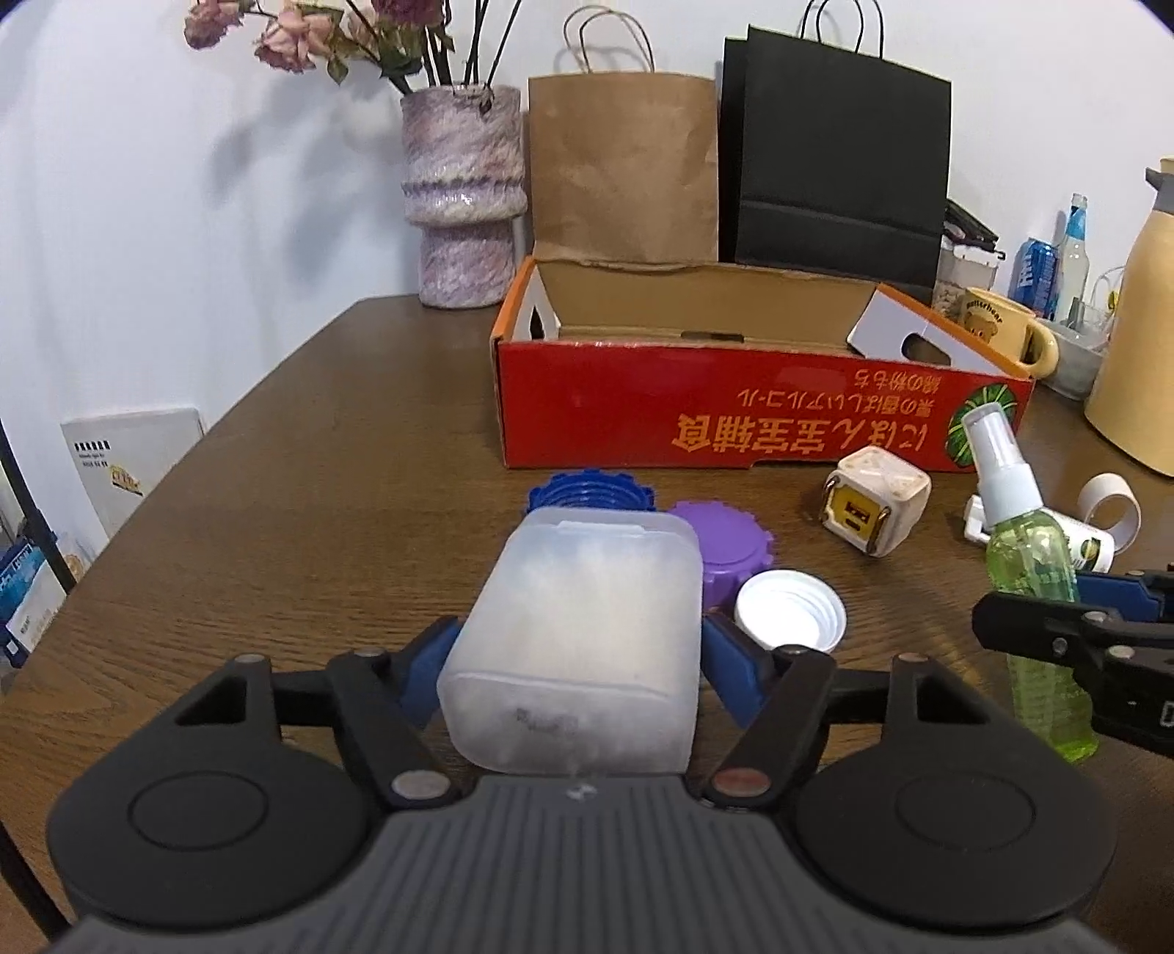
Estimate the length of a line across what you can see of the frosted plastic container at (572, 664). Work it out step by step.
True size ≈ 5.7 cm
Opposite edges: (458, 637), (699, 647)
Size in the image = √((699 - 458)² + (647 - 637)²) = 241 px
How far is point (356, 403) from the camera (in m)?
0.362
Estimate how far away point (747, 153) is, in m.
0.460
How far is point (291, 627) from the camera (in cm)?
19.4
